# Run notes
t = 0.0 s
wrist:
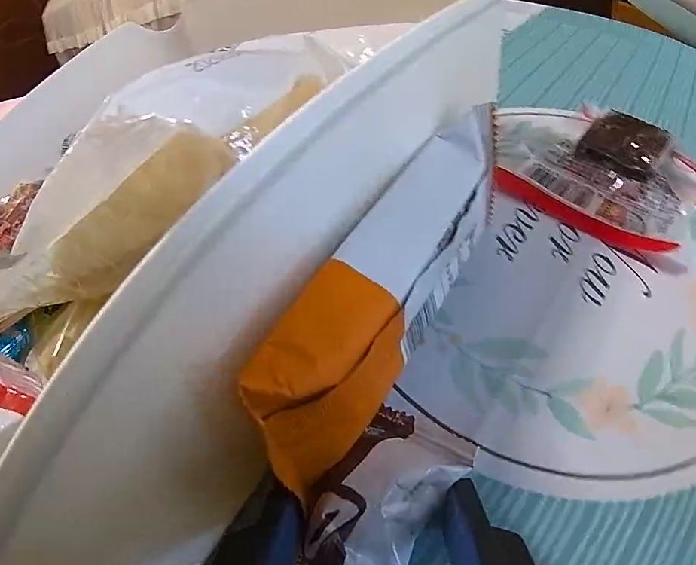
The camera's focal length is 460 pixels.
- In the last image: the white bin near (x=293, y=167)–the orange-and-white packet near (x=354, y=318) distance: 35mm
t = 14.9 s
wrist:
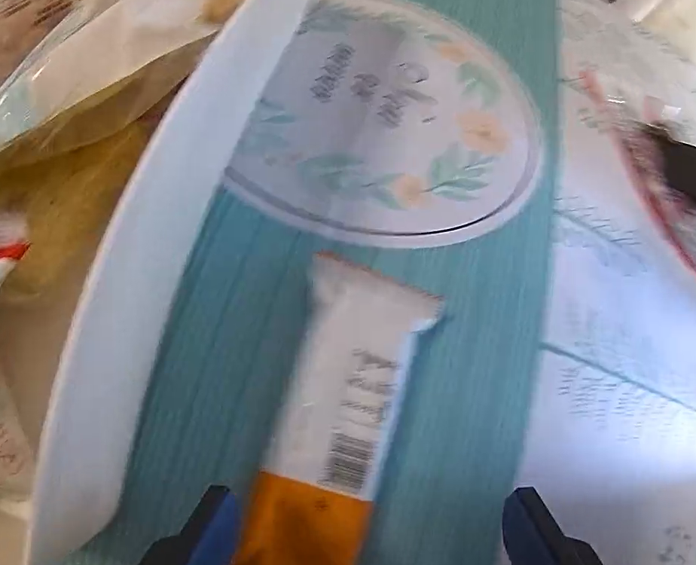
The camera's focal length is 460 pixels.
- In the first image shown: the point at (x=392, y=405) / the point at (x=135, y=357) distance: 89mm
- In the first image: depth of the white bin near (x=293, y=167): 91mm
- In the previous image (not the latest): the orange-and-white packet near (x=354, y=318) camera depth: 100mm
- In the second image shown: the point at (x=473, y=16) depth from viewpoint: 318mm
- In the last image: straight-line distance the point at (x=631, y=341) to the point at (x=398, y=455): 159mm
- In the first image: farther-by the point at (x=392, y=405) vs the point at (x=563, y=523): 35mm
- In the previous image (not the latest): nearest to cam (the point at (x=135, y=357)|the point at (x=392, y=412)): the point at (x=135, y=357)
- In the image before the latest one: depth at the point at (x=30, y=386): 104mm
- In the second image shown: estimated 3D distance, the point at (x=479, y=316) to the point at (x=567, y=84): 224mm
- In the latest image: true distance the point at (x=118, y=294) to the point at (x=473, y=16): 335mm
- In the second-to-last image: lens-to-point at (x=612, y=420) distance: 121mm
